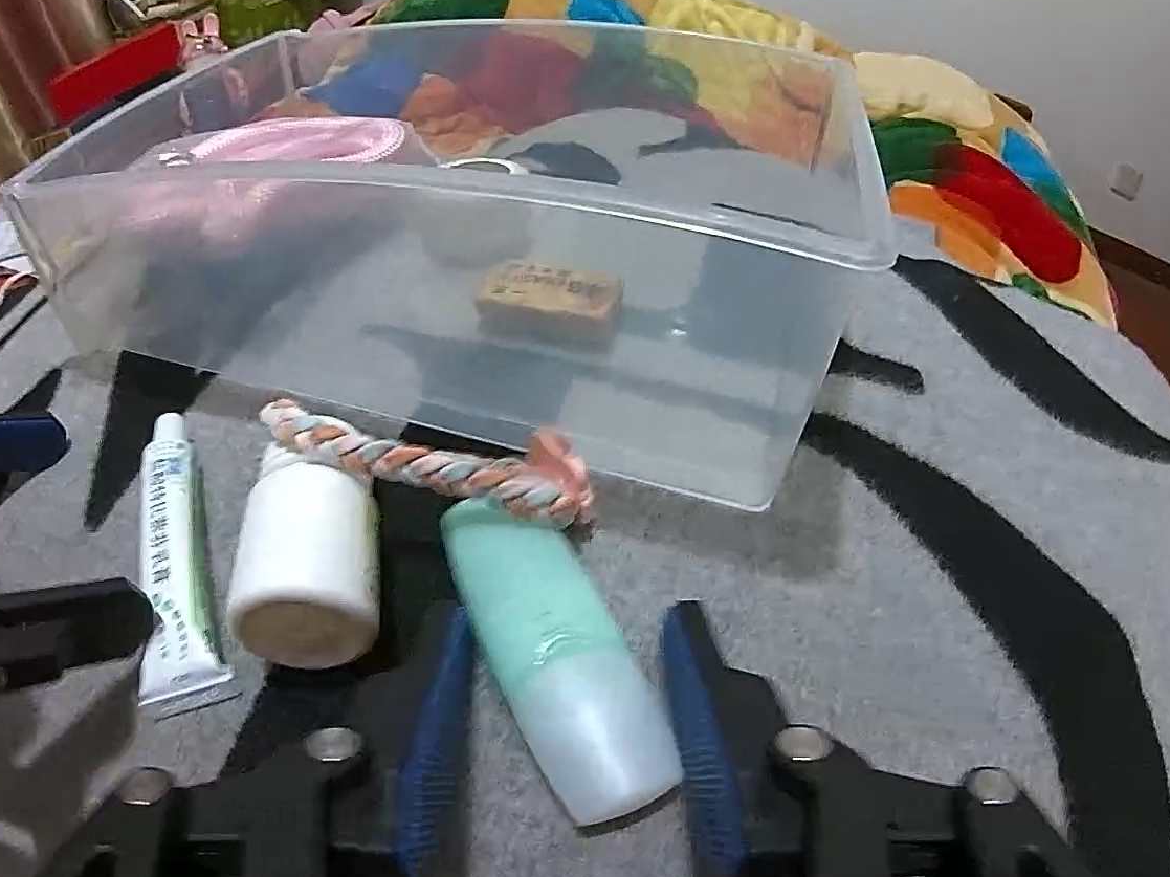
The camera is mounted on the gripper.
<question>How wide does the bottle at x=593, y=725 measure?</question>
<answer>About 2.4 centimetres.</answer>
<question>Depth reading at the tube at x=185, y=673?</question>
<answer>About 11.2 centimetres.</answer>
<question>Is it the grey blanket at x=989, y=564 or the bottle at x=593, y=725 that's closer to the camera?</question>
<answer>The bottle.</answer>
